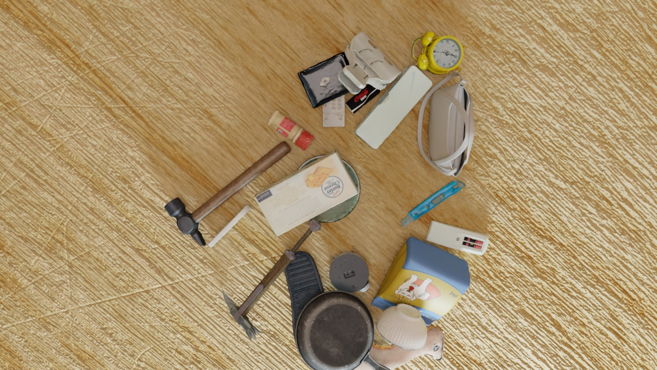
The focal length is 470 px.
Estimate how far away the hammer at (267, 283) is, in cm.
110.2
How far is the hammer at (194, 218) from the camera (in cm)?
109.7
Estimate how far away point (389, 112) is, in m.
1.03
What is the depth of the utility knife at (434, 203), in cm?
111.0
